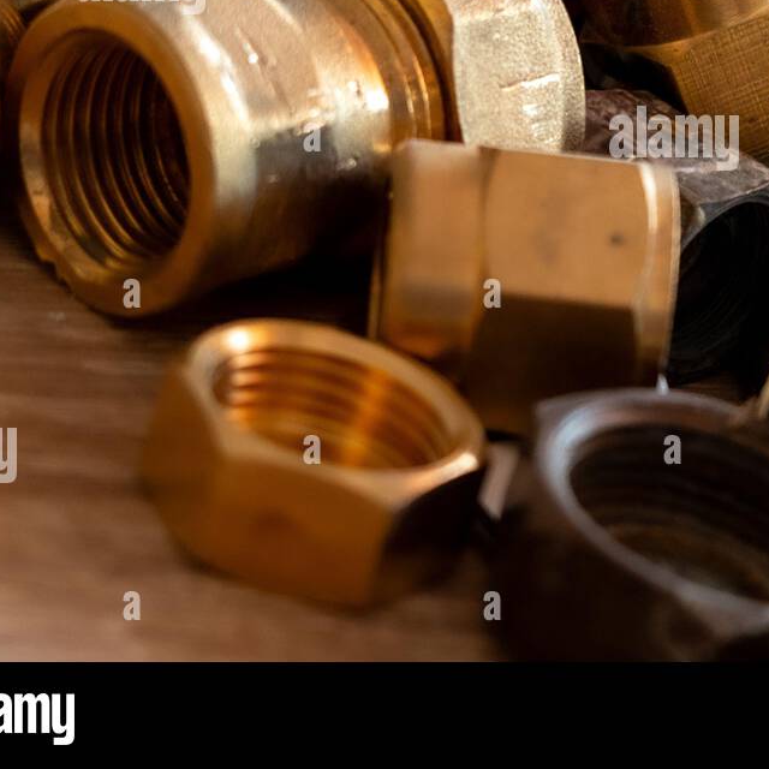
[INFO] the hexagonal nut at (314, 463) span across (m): 0.023
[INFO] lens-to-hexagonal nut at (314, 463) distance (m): 0.157
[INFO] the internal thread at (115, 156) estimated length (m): 0.018
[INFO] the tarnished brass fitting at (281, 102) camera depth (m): 0.175
